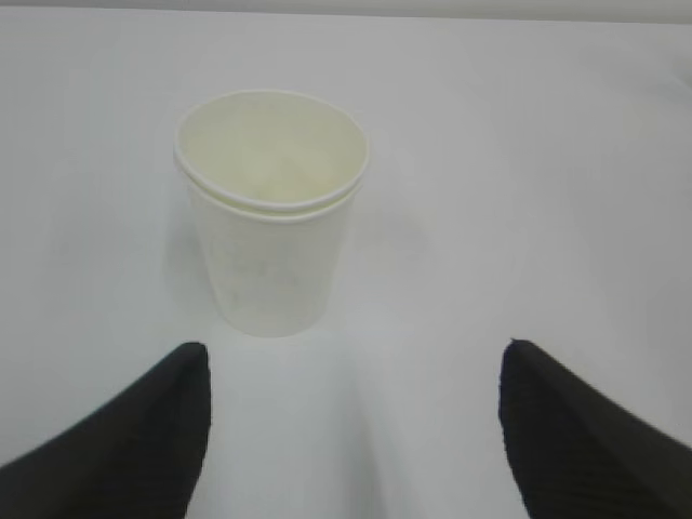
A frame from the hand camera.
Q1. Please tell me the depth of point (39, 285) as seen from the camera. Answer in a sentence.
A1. I'd say 0.247 metres.

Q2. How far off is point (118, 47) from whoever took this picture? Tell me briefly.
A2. About 0.419 metres from the camera.

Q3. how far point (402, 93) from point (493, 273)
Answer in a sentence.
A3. I get 0.191 metres.

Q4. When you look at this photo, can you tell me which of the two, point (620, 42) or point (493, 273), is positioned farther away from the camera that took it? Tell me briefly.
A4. point (620, 42)

